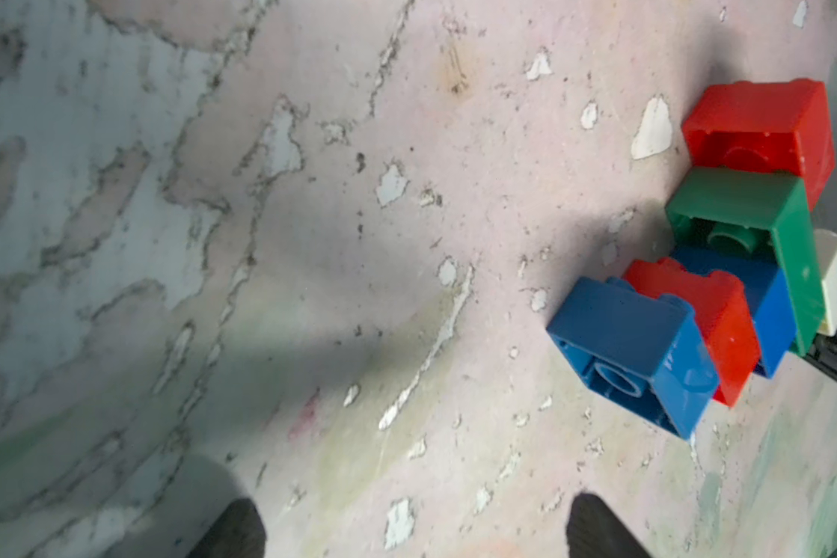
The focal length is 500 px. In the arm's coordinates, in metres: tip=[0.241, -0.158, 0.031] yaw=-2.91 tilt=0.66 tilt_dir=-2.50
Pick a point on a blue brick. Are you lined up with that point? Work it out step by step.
Blue brick: pixel (628, 350)
Spot straight below the gripper: (363, 445)
Error right in the picture ≈ 0.062 m
Error up in the picture ≈ 0.012 m
Picture right, in the arm's axes = (cos(yaw), sin(yaw)) = (cos(-2.91), sin(-2.91)) = (-0.973, -0.230)
Picture up, in the arm's axes = (-sin(yaw), cos(yaw)) = (0.230, -0.973)
Move = error right · picture right + error up · picture up = 0.062 · (-0.973, -0.230) + 0.012 · (0.230, -0.973) = (-0.058, -0.026) m
New position = tip + move = (0.241, -0.158) + (-0.058, -0.026) = (0.183, -0.184) m
Distance to move = √((-0.058)² + (-0.026)²) = 0.064 m
Lined up (within 0.02 m)? 0.064 ≥ 0.02, so no
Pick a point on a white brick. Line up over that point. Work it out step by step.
White brick: pixel (831, 280)
Spot straight below the gripper: (363, 445)
Error right in the picture ≈ 0.153 m
Error up in the picture ≈ 0.014 m
Picture right, in the arm's axes = (cos(yaw), sin(yaw)) = (cos(-2.91), sin(-2.91)) = (-0.973, -0.230)
Picture up, in the arm's axes = (-sin(yaw), cos(yaw)) = (0.230, -0.973)
Move = error right · picture right + error up · picture up = 0.153 · (-0.973, -0.230) + 0.014 · (0.230, -0.973) = (-0.146, -0.049) m
New position = tip + move = (0.241, -0.158) + (-0.146, -0.049) = (0.095, -0.207) m
Distance to move = √((-0.146)² + (-0.049)²) = 0.154 m
Lined up to begin with (within 0.02 m)? 0.154 ≥ 0.02, so no
